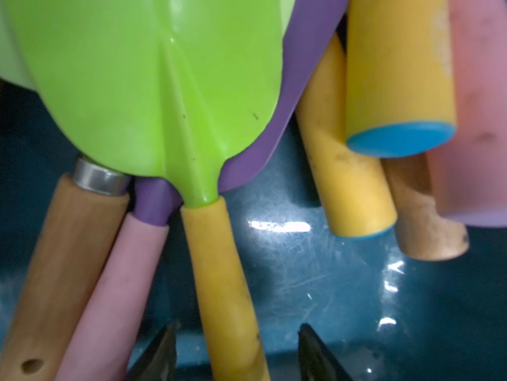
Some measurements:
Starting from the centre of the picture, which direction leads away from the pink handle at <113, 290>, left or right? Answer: right
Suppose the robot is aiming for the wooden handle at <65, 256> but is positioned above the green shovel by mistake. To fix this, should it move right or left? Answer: left
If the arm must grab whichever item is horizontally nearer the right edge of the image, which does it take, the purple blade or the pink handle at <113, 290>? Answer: the purple blade
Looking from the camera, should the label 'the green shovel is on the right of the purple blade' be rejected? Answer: yes
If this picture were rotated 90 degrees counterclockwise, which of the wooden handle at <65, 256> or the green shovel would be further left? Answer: the green shovel
